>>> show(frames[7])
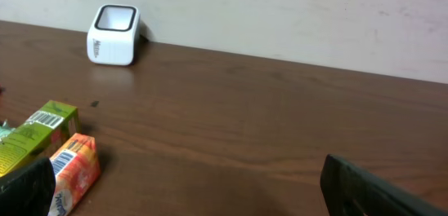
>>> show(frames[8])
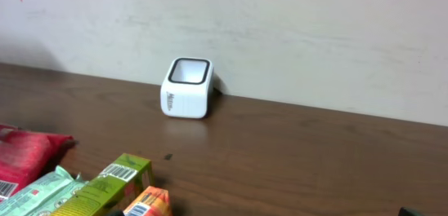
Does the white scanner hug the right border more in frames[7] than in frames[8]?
no
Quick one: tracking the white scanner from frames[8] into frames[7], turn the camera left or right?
left
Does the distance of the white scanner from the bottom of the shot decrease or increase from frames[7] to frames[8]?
decrease
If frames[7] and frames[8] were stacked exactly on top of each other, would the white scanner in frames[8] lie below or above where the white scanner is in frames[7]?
below
